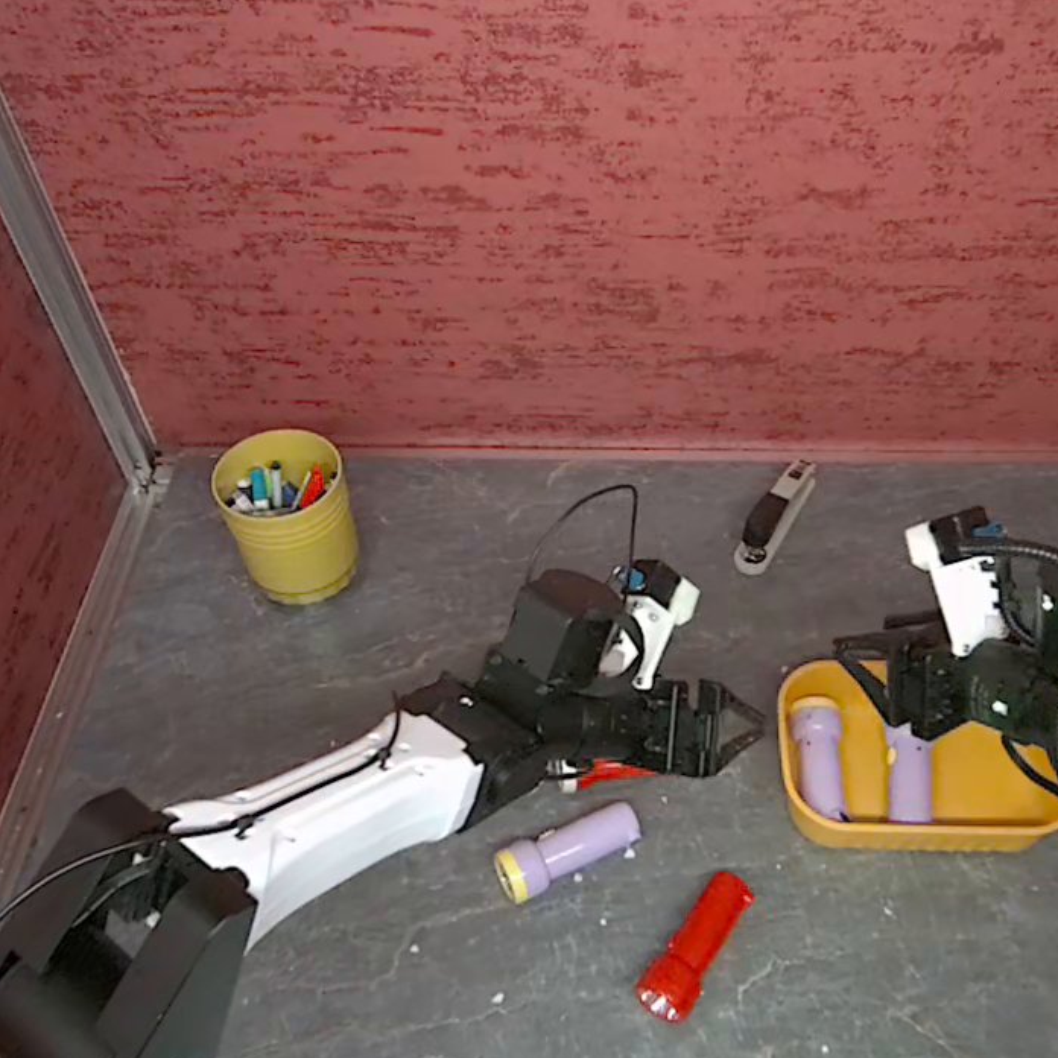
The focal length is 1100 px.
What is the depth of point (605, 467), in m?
1.234
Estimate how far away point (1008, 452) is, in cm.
126.5
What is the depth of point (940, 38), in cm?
89.6
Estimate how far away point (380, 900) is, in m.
0.912
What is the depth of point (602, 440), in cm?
125.8
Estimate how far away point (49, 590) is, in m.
1.095
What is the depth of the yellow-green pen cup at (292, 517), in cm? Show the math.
Physical size ≈ 11.1 cm
Opposite edges: (238, 544), (347, 490)
Size in the image = √((347 − 238)² + (544 − 490)²) = 122 px
Distance from the camera = focal length × physical size ÷ size in the image = 1100 × 11.1 ÷ 122 = 100.1 cm
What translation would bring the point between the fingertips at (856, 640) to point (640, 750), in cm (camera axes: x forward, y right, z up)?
-4.8, -16.1, -7.3
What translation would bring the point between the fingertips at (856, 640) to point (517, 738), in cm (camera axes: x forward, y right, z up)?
-16.7, -23.7, -4.5
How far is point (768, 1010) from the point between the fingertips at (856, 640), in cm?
30.0
